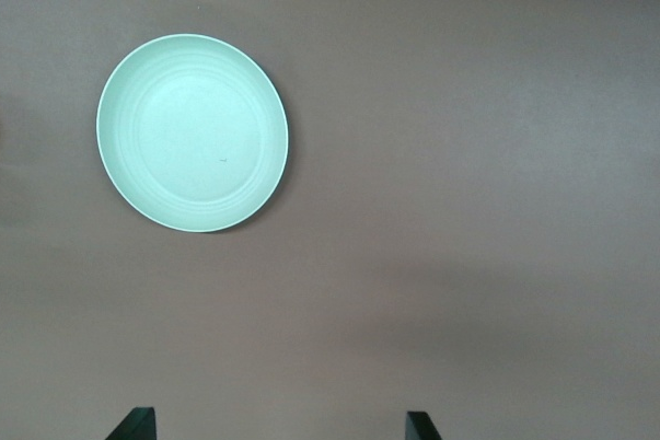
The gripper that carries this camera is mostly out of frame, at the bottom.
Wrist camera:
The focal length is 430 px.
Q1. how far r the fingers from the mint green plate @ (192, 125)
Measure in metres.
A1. 0.444m

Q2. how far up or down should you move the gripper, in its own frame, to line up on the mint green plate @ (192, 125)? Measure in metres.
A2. 0.188m up

